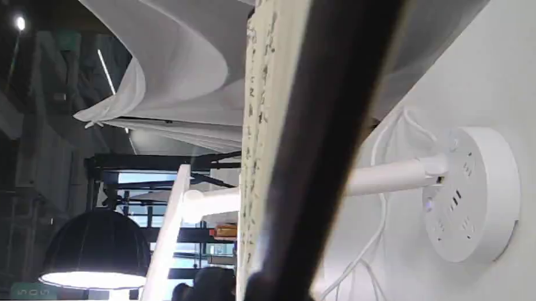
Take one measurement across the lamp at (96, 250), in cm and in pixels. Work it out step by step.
Actual size ≈ 58.9 cm
Endpoints: (92, 289), (102, 208)
Size in pixels = √((102 - 92)² + (289 - 208)²) = 82 px
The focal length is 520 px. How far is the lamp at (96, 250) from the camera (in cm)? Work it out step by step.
Depth = focal length · actual size / size in pixels = 520 · 58.9 / 82 = 373.5 cm
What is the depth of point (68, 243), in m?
3.606
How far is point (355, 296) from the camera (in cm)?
99.6
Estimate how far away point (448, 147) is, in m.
0.564
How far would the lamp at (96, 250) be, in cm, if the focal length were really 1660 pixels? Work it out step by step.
Depth = focal length · actual size / size in pixels = 1660 · 58.9 / 82 = 1192.4 cm
